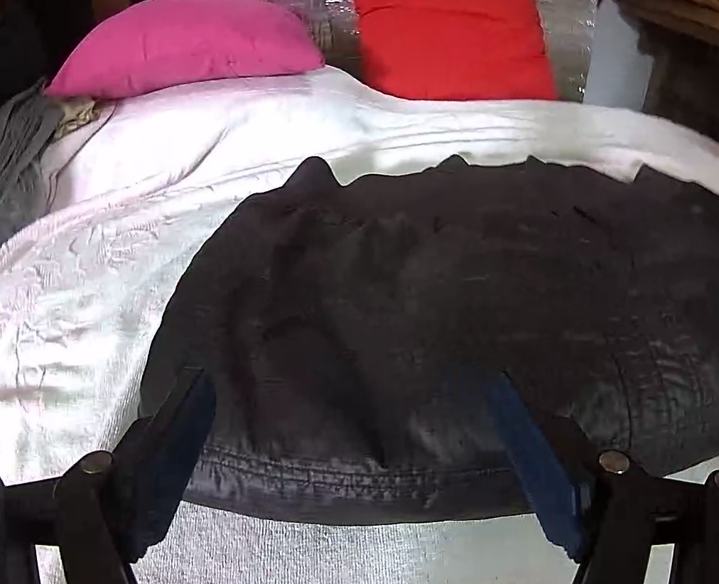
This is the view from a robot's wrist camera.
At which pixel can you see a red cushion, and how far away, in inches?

(449, 29), 30 in

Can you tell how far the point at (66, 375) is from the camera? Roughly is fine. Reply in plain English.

Along the camera's viewing axis, the point at (66, 375) is 10 in out.

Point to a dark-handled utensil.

This photo doesn't show any dark-handled utensil.

